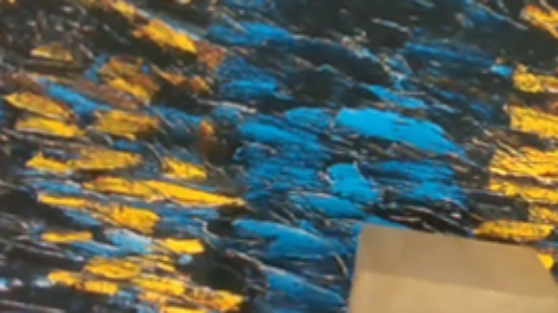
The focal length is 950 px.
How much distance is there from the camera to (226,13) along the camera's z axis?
0.308 meters

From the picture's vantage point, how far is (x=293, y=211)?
31.5 cm

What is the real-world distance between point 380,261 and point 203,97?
3.49 inches

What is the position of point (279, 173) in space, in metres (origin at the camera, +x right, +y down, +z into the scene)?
(0.000, 0.005, 0.314)

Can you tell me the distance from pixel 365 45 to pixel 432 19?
0.023m

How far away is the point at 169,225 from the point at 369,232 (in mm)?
65

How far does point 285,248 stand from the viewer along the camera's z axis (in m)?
0.317

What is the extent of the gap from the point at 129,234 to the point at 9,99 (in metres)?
0.057

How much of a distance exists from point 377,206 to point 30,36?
123mm

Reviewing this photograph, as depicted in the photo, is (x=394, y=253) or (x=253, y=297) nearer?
(x=394, y=253)

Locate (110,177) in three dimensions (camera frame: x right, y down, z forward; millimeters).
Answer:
(-53, 6, 320)

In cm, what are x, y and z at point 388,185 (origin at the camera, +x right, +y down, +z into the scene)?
(3.6, 1.0, 31.1)

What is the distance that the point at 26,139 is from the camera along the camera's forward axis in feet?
1.052

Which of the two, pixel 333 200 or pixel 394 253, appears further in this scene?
pixel 333 200

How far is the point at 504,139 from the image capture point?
12.02 inches

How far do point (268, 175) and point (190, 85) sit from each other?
3.8cm

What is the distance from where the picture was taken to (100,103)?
31.7 centimetres

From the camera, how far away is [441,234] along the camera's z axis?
1.015 ft

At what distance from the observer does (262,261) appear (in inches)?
12.54

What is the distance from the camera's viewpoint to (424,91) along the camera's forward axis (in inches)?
12.05
